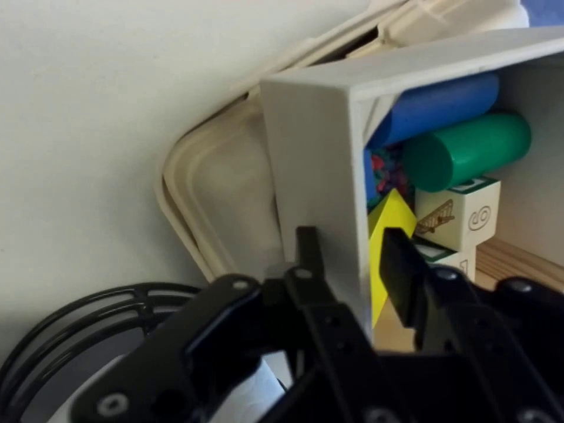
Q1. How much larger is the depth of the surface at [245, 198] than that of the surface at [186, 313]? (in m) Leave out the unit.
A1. 0.086

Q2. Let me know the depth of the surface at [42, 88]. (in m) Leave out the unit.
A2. 0.194

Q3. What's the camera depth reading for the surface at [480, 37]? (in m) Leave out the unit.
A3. 0.198

